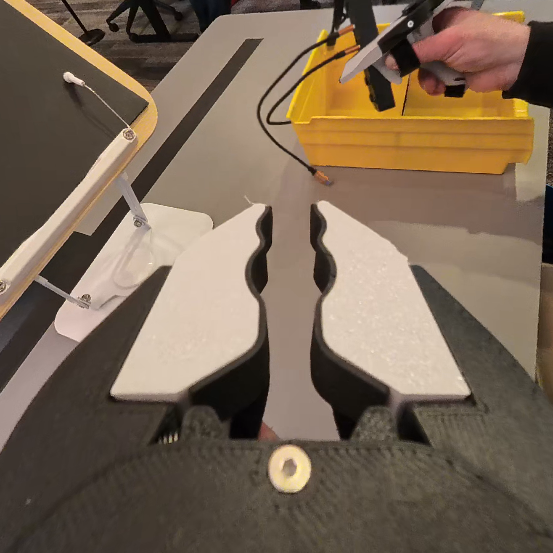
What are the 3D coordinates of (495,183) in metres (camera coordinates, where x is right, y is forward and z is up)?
(0.285, 0.411, 0.124)

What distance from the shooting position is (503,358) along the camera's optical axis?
70mm

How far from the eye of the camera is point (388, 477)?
0.05m

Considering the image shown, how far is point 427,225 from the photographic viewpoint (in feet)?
1.36

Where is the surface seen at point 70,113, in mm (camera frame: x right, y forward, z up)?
(-219, 354, 179)

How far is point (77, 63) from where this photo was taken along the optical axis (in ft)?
1.19

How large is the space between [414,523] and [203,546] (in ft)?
0.09

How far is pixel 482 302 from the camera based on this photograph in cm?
35.9

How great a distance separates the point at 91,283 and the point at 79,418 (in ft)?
1.66

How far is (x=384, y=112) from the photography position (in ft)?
1.62

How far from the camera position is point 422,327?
0.250 feet

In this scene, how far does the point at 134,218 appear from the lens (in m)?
0.52

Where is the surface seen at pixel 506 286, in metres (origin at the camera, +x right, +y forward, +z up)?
(0.251, 0.358, -0.006)

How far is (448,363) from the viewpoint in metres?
0.07
